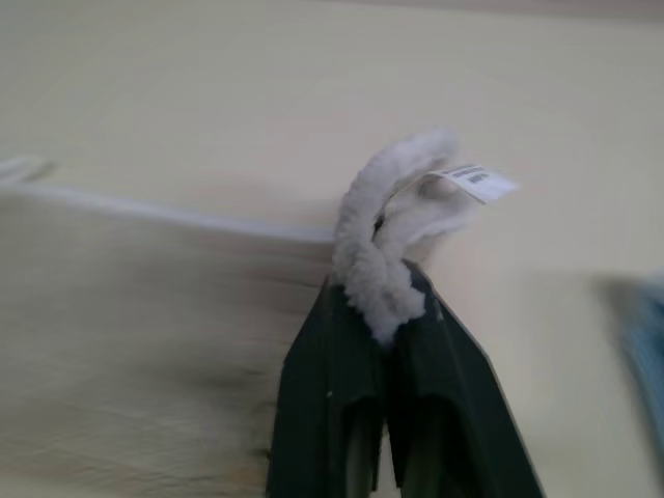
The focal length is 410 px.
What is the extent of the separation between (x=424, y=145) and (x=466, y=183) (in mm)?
18

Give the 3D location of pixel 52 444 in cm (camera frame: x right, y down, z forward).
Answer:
(-8.3, 5.9, 12.2)

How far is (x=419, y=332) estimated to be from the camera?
0.205 feet

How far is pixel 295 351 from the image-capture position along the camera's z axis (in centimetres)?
6.4

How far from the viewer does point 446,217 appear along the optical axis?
96 millimetres

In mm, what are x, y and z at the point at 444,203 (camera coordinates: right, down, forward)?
(28, -11, 97)

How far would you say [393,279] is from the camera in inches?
2.68

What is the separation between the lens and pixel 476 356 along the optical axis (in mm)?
63

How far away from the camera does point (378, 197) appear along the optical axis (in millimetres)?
76

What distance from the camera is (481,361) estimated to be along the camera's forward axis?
0.06 m

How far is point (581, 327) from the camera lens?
0.520 feet

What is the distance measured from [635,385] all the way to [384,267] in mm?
133
